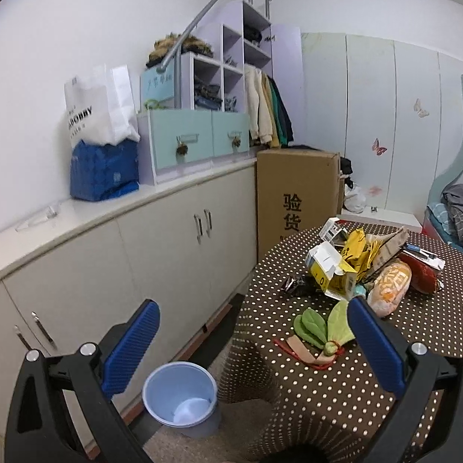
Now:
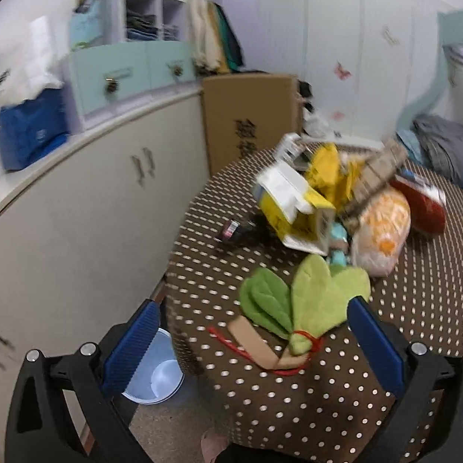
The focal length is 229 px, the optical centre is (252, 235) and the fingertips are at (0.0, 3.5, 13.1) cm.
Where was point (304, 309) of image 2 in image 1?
[334, 330]
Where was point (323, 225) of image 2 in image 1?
[349, 284]
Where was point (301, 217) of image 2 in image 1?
[336, 277]
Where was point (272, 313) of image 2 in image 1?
[314, 332]
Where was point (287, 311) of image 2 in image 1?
[324, 332]
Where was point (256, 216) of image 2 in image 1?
[306, 277]
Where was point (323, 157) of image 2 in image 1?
[354, 238]
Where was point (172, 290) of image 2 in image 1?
[247, 318]
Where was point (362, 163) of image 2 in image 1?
[381, 242]
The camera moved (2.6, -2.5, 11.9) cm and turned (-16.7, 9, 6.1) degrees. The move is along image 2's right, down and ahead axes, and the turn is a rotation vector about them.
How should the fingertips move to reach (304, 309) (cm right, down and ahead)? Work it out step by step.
Same point in image 1: (334, 330)
Lens distortion: too large to triangulate
Depth by eye: about 14.9 cm
Right of the camera: about 3.6 cm
Down from the camera: about 5.1 cm
From the fingertips = (right, down, depth) - fingertips = (3.6, 5.1, 14.9) - (0.0, 3.5, 13.1) = (3.6, 1.6, 1.8) cm
Between the fingers? no
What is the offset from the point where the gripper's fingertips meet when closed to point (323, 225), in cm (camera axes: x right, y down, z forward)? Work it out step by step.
Same point in image 1: (349, 284)
Lens distortion: too large to triangulate
Depth by eye: about 19.4 cm
Right of the camera: about 6.2 cm
Down from the camera: about -0.9 cm
From the fingertips = (right, down, depth) - fingertips = (6.2, -0.9, 19.4) - (0.0, 3.5, 13.1) = (6.2, -4.4, 6.3) cm
Between the fingers? no
